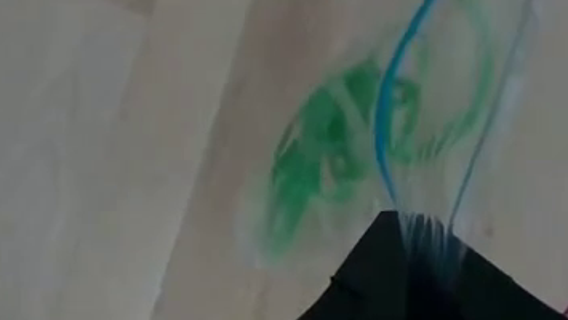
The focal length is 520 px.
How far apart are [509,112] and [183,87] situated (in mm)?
159

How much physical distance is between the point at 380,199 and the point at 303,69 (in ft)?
0.237

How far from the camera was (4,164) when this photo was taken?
0.251m

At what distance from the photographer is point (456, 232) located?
250 mm

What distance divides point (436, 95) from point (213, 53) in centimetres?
10.8

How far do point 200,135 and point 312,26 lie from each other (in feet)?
0.242

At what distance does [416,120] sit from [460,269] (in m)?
0.183

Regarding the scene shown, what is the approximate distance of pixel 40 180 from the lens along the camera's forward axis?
0.822 ft

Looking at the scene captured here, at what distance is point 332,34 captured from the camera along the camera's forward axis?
9.76 inches

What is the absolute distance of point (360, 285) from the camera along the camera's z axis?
0.071m

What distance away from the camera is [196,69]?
24.9 cm

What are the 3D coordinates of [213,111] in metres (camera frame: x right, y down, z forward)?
(-0.032, -0.023, 0.249)

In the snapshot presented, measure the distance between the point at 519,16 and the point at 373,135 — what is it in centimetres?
9.6

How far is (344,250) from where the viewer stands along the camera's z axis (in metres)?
0.250

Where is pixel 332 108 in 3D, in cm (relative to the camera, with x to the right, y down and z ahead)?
(2.4, -2.5, 24.9)

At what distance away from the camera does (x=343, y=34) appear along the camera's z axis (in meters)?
0.248

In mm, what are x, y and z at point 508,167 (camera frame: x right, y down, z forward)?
(112, 4, 249)

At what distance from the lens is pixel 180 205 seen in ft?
0.821
